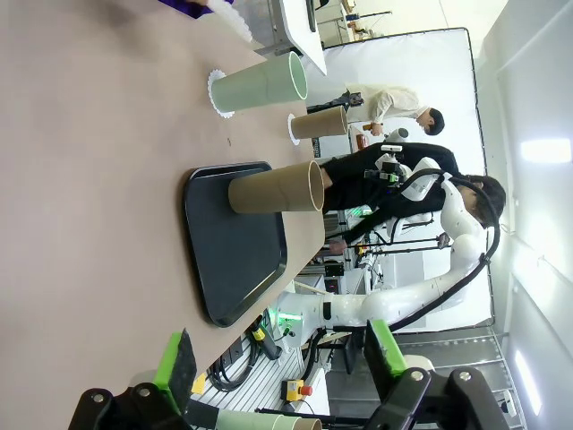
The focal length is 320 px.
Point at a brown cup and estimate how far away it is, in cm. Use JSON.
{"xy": [291, 188], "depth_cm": 52.0}
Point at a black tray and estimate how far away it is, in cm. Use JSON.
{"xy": [237, 250], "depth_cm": 59.3}
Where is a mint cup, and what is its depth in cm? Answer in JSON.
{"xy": [273, 81], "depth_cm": 50.0}
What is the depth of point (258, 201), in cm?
55.3
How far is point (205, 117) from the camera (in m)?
0.531
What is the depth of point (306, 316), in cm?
101.7
